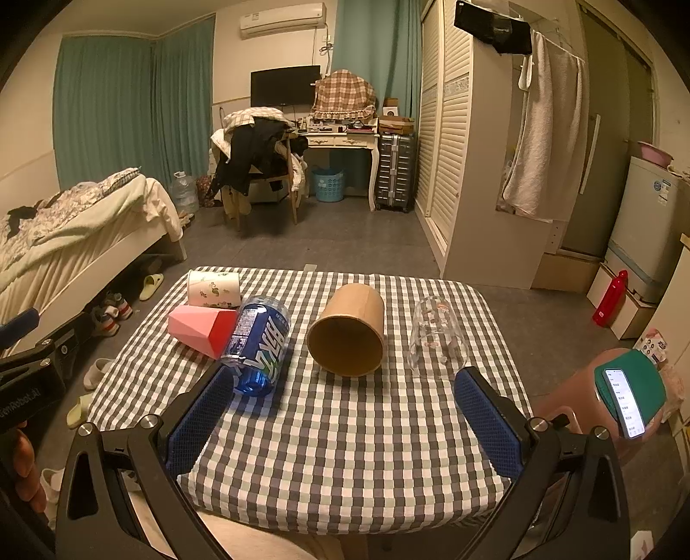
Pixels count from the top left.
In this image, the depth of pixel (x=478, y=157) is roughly 3.3 feet.
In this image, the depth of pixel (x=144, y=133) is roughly 7.2 feet.
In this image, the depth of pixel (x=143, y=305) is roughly 3.8 feet.
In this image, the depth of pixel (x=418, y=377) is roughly 1.0 feet.
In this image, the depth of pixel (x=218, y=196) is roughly 8.0 feet.
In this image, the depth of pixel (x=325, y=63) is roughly 6.3 feet.
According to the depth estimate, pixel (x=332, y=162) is 8.2 feet from the camera.
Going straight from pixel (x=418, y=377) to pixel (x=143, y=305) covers 4.9 feet.
